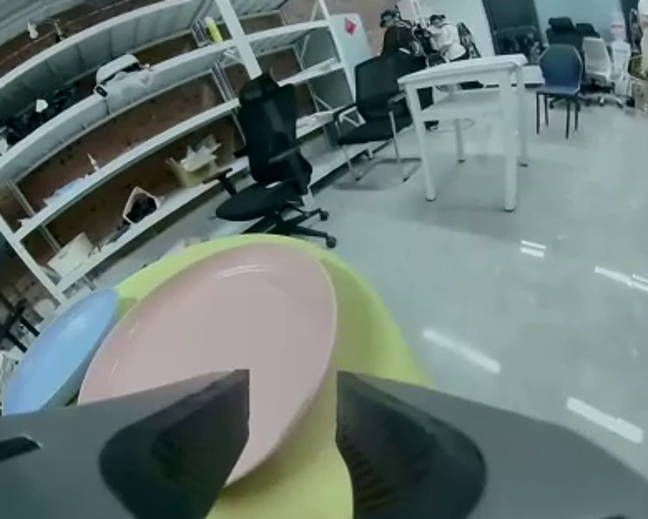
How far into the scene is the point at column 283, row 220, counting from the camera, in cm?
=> Roughly 162.3 cm from the viewpoint.
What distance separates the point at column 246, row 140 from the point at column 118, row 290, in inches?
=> My estimate is 58.5 in.
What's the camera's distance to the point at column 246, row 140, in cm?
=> 156.7 cm from the camera.
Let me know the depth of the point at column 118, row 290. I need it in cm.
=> 37.8 cm, roughly.
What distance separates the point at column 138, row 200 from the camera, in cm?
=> That's 142.4 cm.
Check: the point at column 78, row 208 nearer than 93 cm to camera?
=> no
